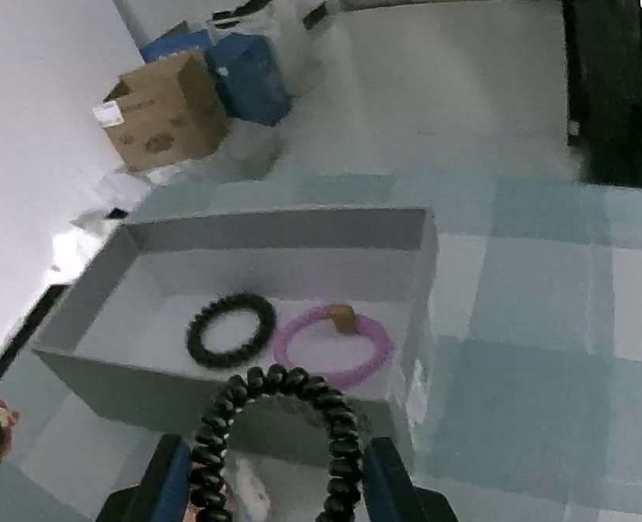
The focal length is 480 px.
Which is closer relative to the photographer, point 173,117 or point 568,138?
point 568,138

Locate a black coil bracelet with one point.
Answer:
(277, 469)

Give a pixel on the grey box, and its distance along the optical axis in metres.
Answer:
(141, 398), 0.198 metres

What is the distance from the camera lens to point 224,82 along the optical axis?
1.23m

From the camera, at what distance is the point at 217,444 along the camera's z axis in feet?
0.38

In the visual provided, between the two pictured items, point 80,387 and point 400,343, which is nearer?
point 400,343

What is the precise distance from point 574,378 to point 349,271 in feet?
0.39

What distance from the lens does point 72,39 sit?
1.04 m

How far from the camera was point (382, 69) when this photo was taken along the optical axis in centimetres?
159.3

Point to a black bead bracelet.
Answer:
(231, 328)

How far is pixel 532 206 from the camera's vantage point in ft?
0.91

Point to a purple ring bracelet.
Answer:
(332, 343)

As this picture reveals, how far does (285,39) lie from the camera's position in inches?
57.43

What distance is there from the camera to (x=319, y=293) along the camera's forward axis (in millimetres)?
258

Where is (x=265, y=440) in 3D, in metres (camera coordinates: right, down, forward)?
(-0.023, 0.075, 0.191)

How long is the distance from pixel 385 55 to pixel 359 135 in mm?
615

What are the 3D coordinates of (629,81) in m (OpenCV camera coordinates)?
(0.292, -0.177, 0.367)

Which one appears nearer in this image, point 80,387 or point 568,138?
point 80,387

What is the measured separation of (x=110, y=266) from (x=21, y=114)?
37.92 inches

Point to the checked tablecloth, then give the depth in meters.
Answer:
[579, 406], 0.178 meters

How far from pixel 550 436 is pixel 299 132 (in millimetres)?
1280

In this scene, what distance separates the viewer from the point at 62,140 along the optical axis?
105.8 cm
